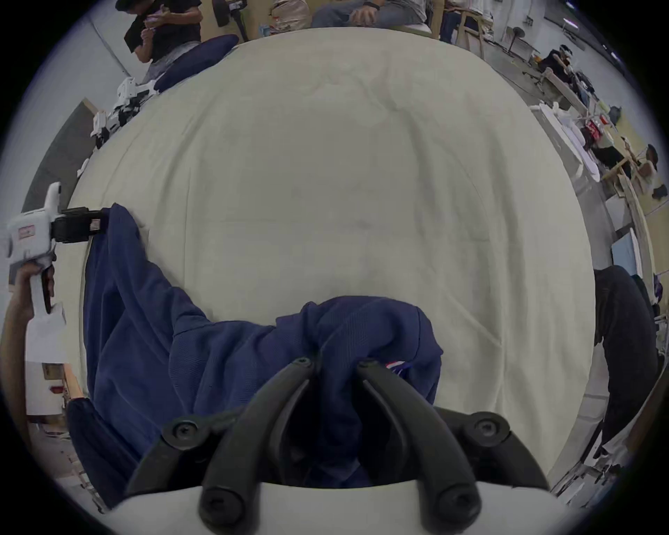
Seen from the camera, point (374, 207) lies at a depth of 140 millimetres.
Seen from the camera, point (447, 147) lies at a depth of 150 millimetres.
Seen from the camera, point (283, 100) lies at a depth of 181 millimetres.
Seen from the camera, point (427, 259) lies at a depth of 133 millimetres.
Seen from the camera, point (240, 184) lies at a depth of 154 millimetres.
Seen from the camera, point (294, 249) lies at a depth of 142 millimetres.
